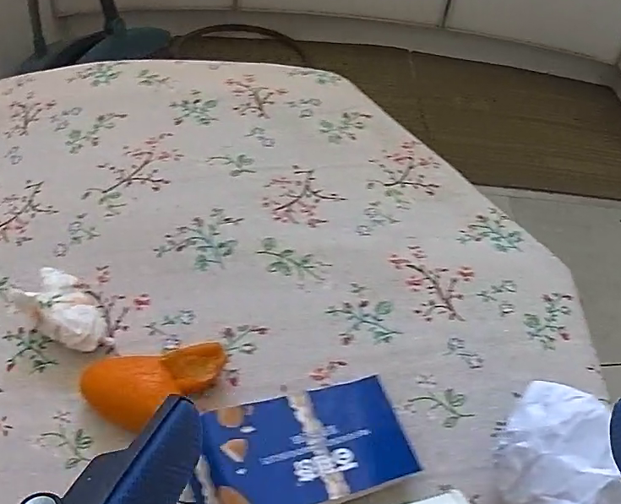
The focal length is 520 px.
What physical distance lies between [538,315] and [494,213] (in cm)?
9.6

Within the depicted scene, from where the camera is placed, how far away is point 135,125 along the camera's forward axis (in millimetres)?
384

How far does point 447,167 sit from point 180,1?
2.477 feet

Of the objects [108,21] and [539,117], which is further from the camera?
[539,117]

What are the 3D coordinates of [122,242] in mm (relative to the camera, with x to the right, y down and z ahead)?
(-122, -6, 320)

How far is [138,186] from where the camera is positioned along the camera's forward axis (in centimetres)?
34.7

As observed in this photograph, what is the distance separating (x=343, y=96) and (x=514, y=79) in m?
0.710

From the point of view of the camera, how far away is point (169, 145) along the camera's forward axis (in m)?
0.374

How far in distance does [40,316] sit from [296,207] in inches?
7.10

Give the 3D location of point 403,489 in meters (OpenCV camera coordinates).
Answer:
(0.042, 0.117, 0.234)

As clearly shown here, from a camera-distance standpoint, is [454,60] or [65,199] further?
[454,60]

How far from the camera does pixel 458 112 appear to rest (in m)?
0.890

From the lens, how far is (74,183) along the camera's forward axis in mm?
345

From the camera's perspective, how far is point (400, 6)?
0.905 m

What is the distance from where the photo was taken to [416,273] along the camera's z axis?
1.052 feet

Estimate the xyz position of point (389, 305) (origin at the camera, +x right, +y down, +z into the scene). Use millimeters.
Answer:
(47, 32, 306)

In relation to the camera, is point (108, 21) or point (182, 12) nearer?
point (108, 21)

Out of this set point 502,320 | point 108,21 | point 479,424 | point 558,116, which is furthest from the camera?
point 558,116

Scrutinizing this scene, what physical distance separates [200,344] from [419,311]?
0.423 ft

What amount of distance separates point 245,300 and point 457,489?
157 millimetres

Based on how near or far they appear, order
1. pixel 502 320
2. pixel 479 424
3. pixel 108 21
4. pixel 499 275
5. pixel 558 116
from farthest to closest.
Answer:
1. pixel 558 116
2. pixel 108 21
3. pixel 499 275
4. pixel 502 320
5. pixel 479 424

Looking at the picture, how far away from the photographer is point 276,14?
95.3 centimetres

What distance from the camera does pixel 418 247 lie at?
1.107 ft
